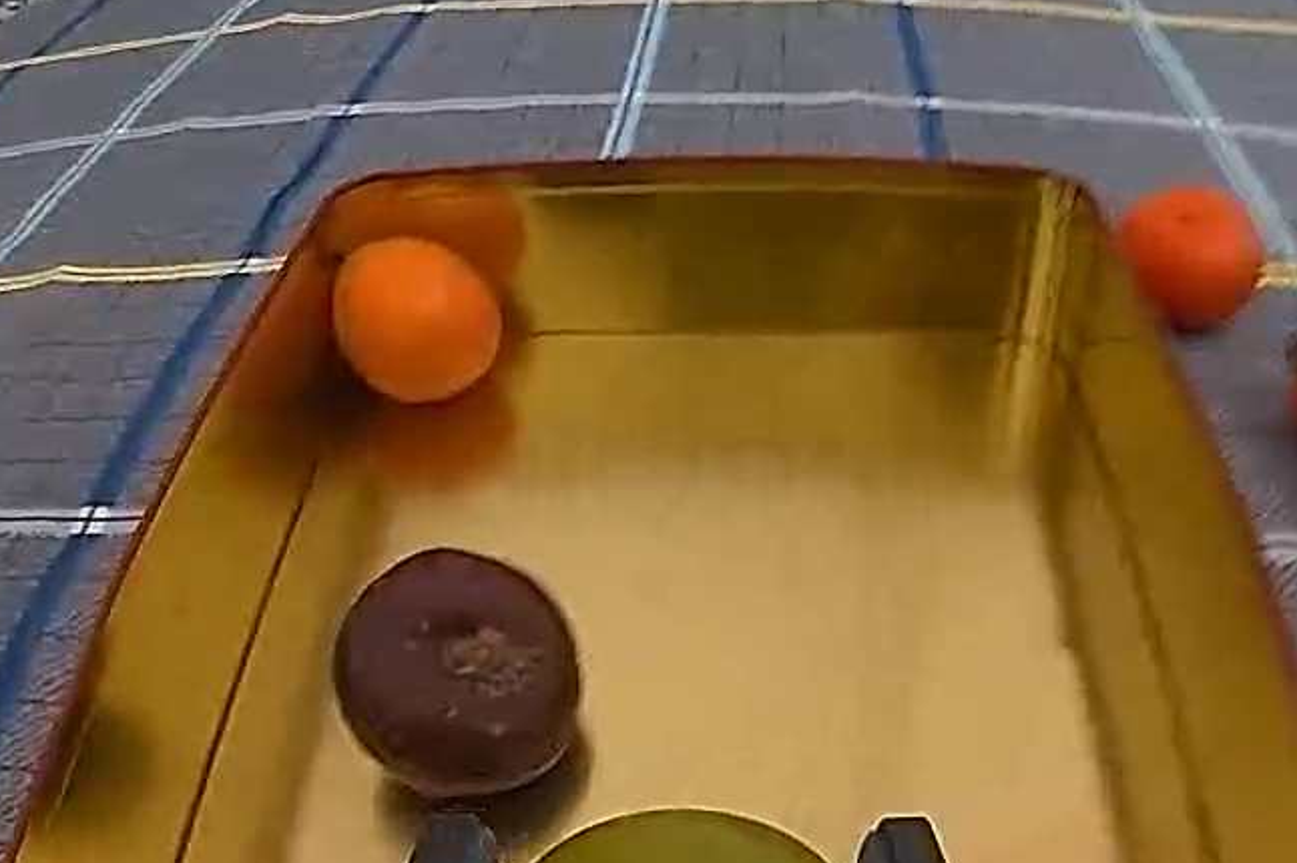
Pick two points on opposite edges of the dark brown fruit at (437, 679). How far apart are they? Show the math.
Real span: about 4.0 cm
Opposite edges: (334, 679), (581, 679)
Span in pixels = 581 - 334 = 247 px
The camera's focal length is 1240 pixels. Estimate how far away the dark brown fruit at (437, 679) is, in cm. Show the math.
Depth = focal length * real span / span in pixels = 1240 * 4.0 / 247 = 20.1 cm
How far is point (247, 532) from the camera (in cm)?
23.0
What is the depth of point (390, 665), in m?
0.19
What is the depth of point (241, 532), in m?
0.23
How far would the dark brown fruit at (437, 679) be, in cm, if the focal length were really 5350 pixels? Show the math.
Depth = focal length * real span / span in pixels = 5350 * 4.0 / 247 = 86.6 cm
